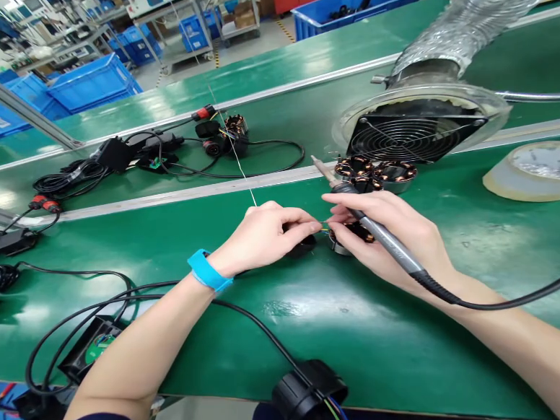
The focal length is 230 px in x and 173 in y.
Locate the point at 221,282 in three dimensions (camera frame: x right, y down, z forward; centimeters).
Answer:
(-6.0, 9.9, 22.2)

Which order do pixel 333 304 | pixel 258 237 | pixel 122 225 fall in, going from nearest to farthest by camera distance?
pixel 258 237
pixel 333 304
pixel 122 225

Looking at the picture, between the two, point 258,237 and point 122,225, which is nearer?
point 258,237

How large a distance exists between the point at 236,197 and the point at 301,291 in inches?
9.64

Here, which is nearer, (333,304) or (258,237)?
(258,237)

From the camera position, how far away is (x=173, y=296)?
218 mm

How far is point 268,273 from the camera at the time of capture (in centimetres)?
33.5

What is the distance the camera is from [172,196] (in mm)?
468

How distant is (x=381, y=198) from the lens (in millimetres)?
231

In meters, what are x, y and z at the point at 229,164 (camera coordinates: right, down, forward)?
(-0.116, -0.139, 0.515)

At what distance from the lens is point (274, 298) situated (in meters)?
0.31

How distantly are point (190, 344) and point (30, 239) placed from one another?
51.1cm

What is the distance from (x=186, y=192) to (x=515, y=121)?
1.923 ft

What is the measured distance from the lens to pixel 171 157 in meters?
0.55

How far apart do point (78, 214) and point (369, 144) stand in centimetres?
65.3

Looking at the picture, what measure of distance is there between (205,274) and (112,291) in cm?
33.7

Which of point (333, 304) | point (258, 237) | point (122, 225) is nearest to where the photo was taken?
point (258, 237)

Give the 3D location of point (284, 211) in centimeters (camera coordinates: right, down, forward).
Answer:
(0.3, 0.3, 26.1)

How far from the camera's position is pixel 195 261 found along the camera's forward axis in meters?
0.23

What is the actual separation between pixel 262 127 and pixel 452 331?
598 millimetres

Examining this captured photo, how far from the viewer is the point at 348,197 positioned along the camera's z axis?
0.764 feet

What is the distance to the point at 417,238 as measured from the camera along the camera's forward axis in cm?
21.5
